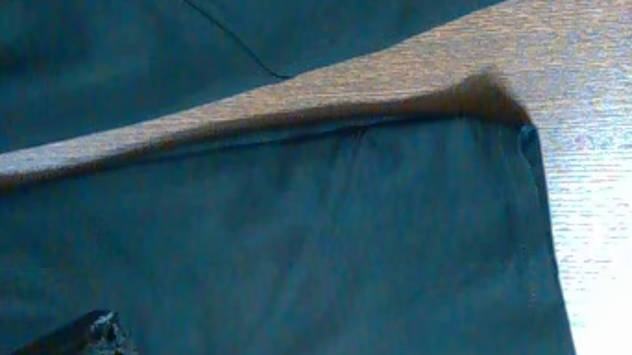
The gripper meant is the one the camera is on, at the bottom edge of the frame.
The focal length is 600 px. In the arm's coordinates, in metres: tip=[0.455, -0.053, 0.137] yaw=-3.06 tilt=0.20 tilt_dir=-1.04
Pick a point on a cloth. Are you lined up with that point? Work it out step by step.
Cloth: pixel (26, 32)
Spot straight below the gripper: (438, 126)
Error right in the picture: about -0.163 m
Error up in the picture: about 0.034 m
Picture right, in the arm's axes = (cos(yaw), sin(yaw)) = (cos(-3.06), sin(-3.06)) = (-0.997, -0.082)
Picture up, in the arm's axes = (-sin(yaw), cos(yaw)) = (0.082, -0.997)
Move = error right * picture right + error up * picture up = -0.163 * (-0.997, -0.082) + 0.034 * (0.082, -0.997) = (0.165, -0.021) m
New position = tip + move = (0.455, -0.053) + (0.165, -0.021) = (0.620, -0.074) m
Length of the move = sqrt(0.165^2 + (-0.021)^2) = 0.166 m
Lined up (within 0.02 m)? 0.166 >= 0.02, so no
